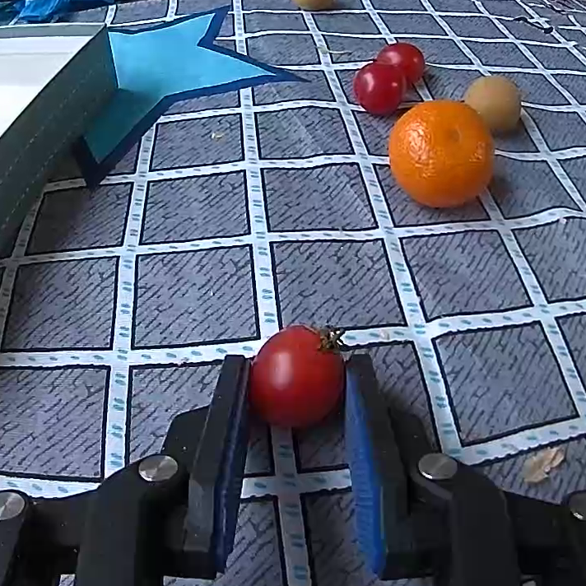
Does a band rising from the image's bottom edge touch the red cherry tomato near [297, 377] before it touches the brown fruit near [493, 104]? yes
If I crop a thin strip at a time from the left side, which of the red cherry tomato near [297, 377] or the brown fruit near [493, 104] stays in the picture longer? the brown fruit
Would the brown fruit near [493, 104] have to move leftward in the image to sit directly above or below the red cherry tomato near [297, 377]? yes
